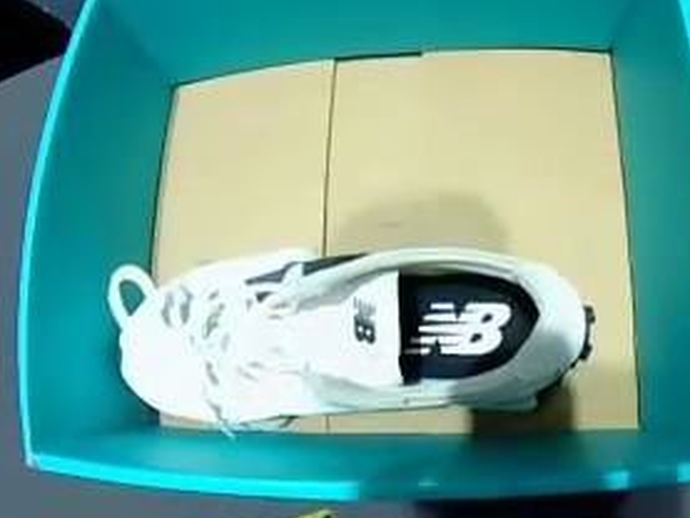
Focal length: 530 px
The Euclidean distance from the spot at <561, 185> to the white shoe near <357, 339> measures 19.0 cm.
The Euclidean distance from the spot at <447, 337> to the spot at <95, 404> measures 23.6 cm.
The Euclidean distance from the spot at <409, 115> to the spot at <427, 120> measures 1.4 cm.
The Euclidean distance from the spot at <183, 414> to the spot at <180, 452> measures 4.1 cm.
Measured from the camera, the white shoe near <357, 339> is 25.0 cm away.
